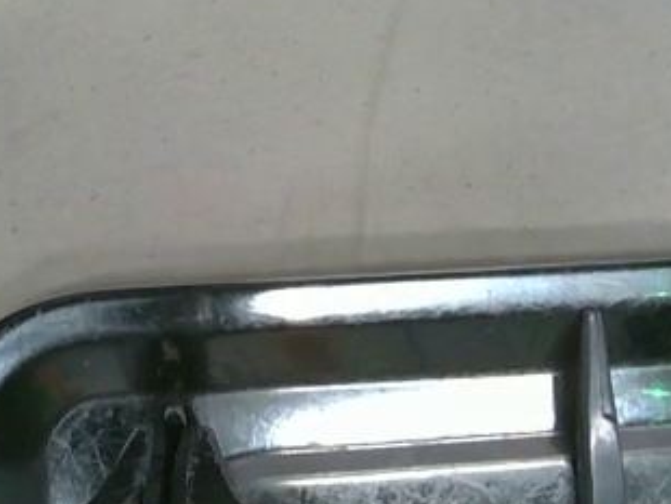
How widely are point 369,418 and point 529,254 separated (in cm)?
4.1

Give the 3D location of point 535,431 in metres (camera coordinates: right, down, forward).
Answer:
(0.037, 0.033, 0.160)

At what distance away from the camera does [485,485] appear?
159 millimetres

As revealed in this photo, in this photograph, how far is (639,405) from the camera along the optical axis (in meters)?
0.164

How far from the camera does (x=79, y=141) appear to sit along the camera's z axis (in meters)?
0.140

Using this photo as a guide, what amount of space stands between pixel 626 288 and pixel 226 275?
7.2 cm

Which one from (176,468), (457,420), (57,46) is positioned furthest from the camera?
(457,420)

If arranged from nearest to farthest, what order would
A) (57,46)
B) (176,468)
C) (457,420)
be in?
1. (176,468)
2. (57,46)
3. (457,420)

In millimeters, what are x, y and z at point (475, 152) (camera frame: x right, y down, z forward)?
(24, -17, 153)

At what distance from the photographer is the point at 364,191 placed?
5.90 inches

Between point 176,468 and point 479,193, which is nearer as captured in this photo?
point 176,468

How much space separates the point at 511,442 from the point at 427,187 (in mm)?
50

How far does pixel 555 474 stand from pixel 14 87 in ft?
0.392

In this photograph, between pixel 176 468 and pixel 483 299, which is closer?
pixel 176 468

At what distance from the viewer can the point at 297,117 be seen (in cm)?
14.6

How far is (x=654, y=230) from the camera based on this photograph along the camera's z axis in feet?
0.527

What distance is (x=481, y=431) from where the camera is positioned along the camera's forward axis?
0.158 m

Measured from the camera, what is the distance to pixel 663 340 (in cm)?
16.2

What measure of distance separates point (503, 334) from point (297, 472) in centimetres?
4.5

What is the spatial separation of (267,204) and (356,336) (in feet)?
0.092

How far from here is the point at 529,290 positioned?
15.4 centimetres

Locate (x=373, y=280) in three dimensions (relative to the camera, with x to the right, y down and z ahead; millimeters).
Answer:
(6, 5, 149)
